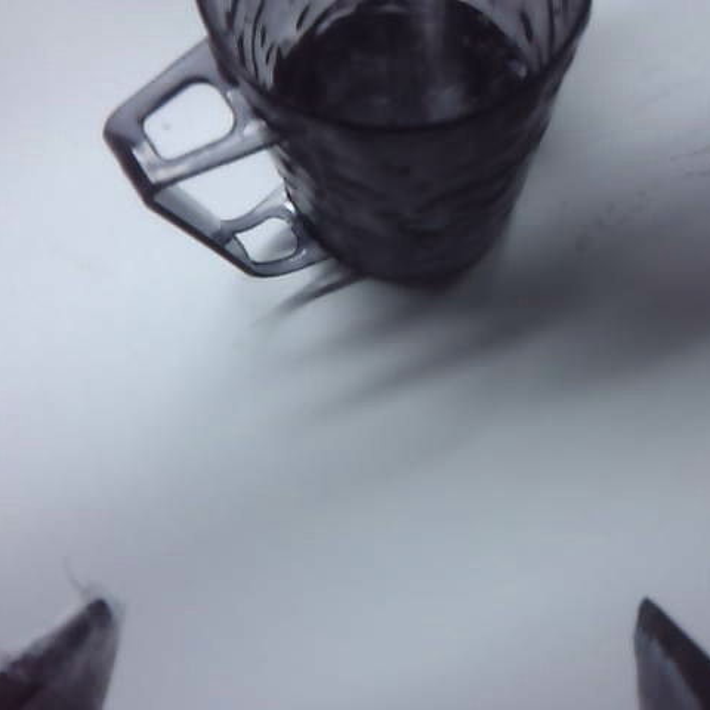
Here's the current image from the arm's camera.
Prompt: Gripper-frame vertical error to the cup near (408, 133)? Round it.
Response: Up 2 inches.

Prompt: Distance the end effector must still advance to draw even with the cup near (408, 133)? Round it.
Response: 2 inches.

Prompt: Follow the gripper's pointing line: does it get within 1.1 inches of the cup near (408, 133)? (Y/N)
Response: N.

